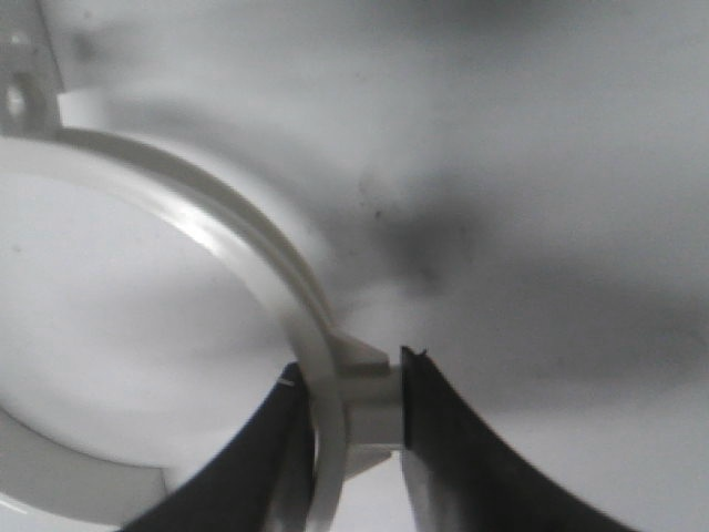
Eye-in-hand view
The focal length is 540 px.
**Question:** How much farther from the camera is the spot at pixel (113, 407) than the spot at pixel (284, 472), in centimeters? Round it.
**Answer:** 8

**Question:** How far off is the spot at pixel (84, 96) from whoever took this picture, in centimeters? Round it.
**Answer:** 12

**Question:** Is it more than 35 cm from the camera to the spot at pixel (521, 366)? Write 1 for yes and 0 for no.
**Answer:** 0

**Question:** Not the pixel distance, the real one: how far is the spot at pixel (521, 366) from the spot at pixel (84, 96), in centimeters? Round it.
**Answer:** 13

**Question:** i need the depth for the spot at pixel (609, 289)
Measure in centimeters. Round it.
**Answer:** 14

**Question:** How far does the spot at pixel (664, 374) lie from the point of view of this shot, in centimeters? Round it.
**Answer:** 14

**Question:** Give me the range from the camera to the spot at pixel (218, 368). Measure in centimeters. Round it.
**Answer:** 15

